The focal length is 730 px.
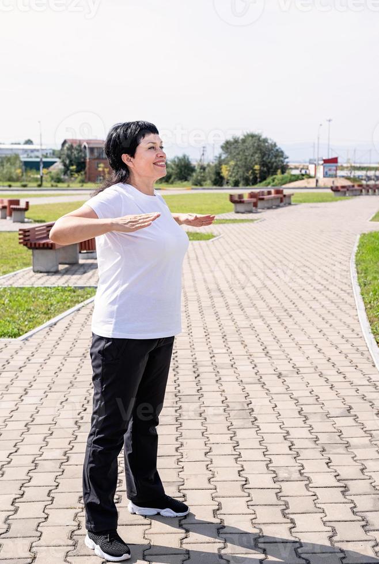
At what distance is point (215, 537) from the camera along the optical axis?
330cm

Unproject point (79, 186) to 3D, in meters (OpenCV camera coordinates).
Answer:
(-10.18, -8.84, 67.75)

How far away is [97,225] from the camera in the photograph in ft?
9.47

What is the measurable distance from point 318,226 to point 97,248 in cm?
1995

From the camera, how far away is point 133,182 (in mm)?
3221

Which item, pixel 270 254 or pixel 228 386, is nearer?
pixel 228 386

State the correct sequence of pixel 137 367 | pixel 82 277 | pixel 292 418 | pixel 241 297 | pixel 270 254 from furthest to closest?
pixel 270 254 → pixel 82 277 → pixel 241 297 → pixel 292 418 → pixel 137 367

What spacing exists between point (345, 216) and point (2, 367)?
22.5 metres

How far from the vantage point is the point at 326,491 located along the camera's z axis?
3805 millimetres

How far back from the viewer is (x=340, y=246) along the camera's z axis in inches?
655

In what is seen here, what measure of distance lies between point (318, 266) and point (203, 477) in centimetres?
958

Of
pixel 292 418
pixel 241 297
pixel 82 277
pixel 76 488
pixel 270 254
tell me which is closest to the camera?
pixel 76 488

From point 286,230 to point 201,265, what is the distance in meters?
8.37

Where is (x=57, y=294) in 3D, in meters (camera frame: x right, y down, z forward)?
(-1.86, 0.17, 10.27)

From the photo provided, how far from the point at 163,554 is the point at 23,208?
826 inches

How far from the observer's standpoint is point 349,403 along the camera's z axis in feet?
17.4

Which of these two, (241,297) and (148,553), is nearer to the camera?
(148,553)

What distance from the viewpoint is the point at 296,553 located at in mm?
3152

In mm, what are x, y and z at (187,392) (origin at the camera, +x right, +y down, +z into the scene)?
(-15, 850, 5598)

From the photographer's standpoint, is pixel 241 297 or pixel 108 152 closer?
pixel 108 152

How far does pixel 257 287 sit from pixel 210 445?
6467 mm

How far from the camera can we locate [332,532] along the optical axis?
335 cm

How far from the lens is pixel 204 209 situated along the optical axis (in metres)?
30.6
